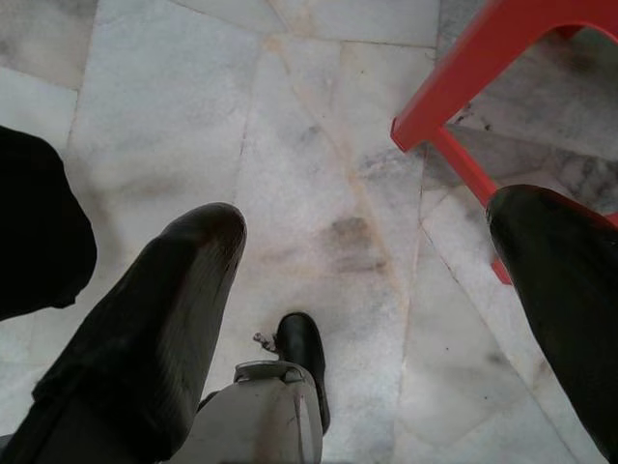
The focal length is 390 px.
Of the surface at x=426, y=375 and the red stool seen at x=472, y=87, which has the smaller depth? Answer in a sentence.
The red stool seen at x=472, y=87 is closest.

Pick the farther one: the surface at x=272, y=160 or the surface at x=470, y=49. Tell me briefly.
Farther: the surface at x=272, y=160

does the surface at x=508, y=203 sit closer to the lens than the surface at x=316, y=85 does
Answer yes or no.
Yes

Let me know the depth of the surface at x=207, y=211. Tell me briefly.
Roughly 3.6 inches from the viewpoint.

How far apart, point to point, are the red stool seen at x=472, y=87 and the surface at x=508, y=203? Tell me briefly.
Looks like 14.8 inches.

